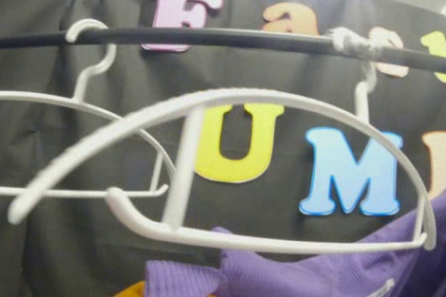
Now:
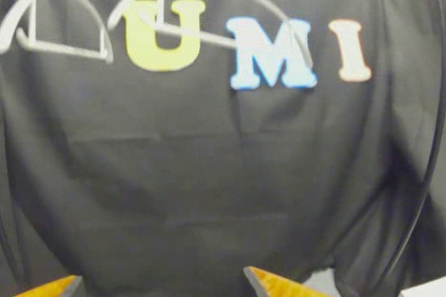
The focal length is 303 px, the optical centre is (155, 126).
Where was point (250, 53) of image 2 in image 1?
[328, 172]
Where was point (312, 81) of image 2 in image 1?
[394, 208]
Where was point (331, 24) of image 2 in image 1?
[425, 136]
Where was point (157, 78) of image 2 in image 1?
[214, 189]
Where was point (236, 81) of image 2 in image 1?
[307, 205]
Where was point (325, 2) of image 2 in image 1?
[421, 107]
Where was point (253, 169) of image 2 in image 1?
out of view
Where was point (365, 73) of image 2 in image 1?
out of view
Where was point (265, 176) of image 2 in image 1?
out of view
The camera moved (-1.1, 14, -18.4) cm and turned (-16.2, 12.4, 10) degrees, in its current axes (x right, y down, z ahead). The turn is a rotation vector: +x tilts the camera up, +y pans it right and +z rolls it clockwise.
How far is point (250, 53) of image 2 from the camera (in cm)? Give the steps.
Same point in image 1: (328, 172)
Lens distortion: too large to triangulate
Depth by eye ≈ 109.0 cm
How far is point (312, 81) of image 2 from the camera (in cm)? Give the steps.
Same point in image 1: (394, 208)
Lens distortion: too large to triangulate
Depth by eye ≈ 108.0 cm
